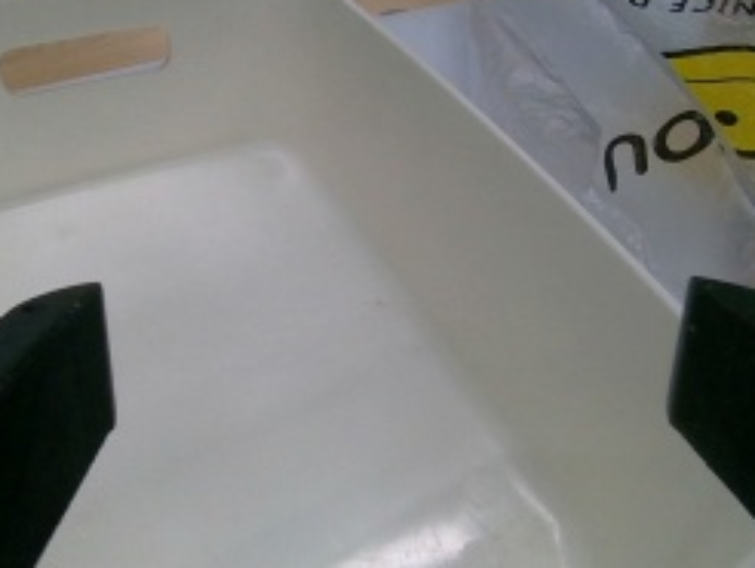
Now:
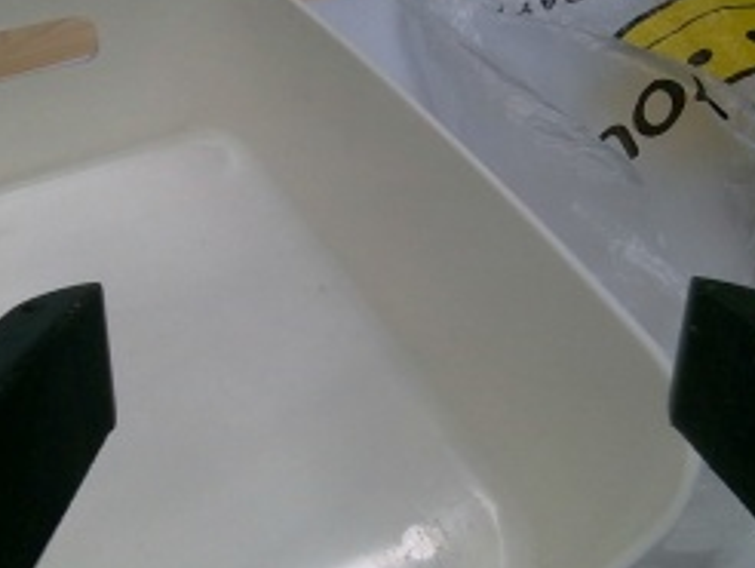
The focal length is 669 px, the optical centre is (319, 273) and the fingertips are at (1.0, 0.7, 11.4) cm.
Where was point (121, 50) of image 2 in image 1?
[191, 60]
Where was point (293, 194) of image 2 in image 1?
[347, 206]
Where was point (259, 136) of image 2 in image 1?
[317, 149]
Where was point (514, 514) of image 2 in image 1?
[574, 530]
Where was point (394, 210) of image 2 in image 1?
[456, 223]
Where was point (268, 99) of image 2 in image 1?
[331, 113]
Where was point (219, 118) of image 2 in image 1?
[277, 130]
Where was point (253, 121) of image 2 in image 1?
[312, 134]
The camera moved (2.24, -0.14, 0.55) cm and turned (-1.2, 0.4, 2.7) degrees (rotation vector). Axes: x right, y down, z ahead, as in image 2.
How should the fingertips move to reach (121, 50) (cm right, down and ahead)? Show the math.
In image 1: (191, 60)
Lens distortion: small
With the camera's turn undone = (191, 60) rotated by (1.2, -0.4, -2.7) degrees = (175, 51)
Disparity in x = 175 - 121 = 54 px
Pixels from centre = 175 - 319 = -144 px
Depth = (focal length * move right - pixels from centre * move ahead) / disparity = (669 * 2.24 - (-144) * 0.55) / 54 = (1498.56 - (-79.2)) / 54 = 1577.76 / 54 = 29.2 cm
Right of the camera = (x - centre x) * depth / focal length = (121 - 319) * 29.2 / 669 = -8.6 cm
Down from the camera = (y - centre y) * depth / focal length = (50 - 273) * 29.2 / 669 = -9.7 cm
From the fingertips = (right, down, depth) - fingertips = (-8.6, -9.7, 29.2) - (1.0, 0.7, 11.4) = (-9.6, -10.4, 17.8) cm
Between the fingers? no
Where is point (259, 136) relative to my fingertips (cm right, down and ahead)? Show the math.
In image 1: (317, 149)
Lens distortion: small
With the camera's turn undone = (317, 149) rotated by (1.2, -0.4, -2.7) degrees = (306, 135)
Disparity in x = 306 - 259 = 47 px
Pixels from centre = 306 - 319 = -13 px
Depth = (focal length * move right - pixels from centre * move ahead) / disparity = (669 * 2.24 - (-13) * 0.55) / 47 = (1498.56 - (-7.15)) / 47 = 1505.71 / 47 = 32.0 cm
Right of the camera = (x - centre x) * depth / focal length = (259 - 319) * 32.0 / 669 = -2.9 cm
Down from the camera = (y - centre y) * depth / focal length = (136 - 273) * 32.0 / 669 = -6.6 cm
From the fingertips = (right, down, depth) - fingertips = (-2.9, -6.6, 32.0) - (1.0, 0.7, 11.4) = (-3.9, -7.3, 20.6) cm
Between the fingers? no
